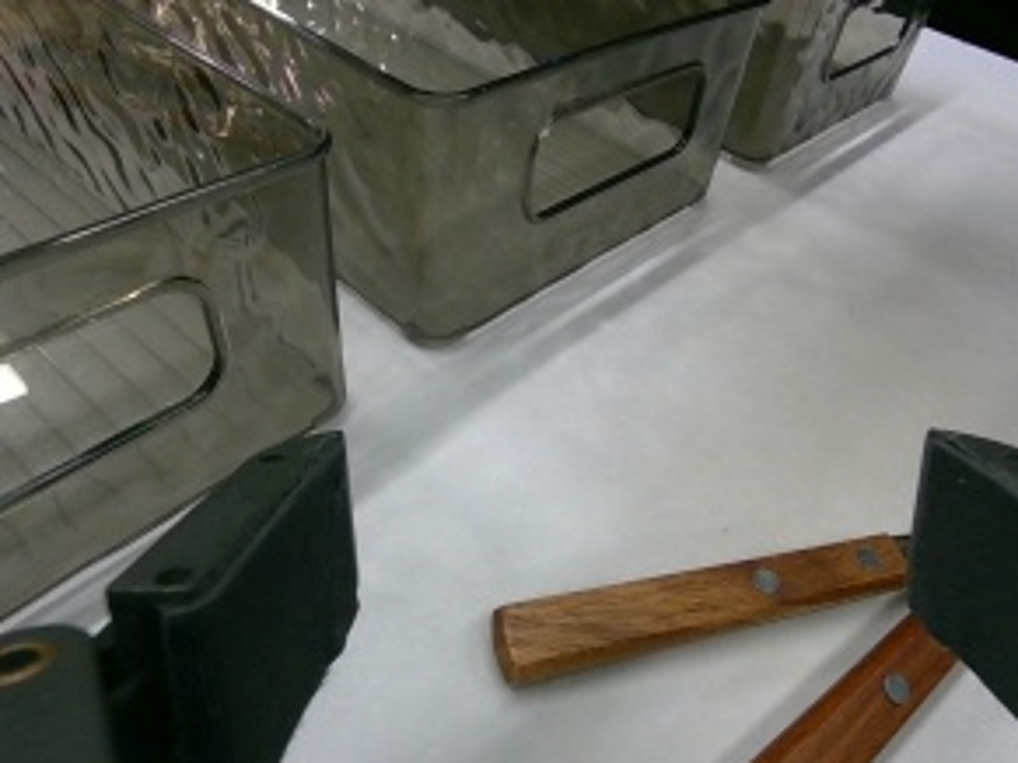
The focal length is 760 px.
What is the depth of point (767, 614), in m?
0.168
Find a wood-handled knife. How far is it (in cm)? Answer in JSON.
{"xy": [708, 607], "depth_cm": 16.5}
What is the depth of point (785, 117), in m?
0.317
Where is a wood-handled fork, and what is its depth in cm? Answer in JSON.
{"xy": [827, 743], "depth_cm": 14.8}
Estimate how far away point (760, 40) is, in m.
0.297
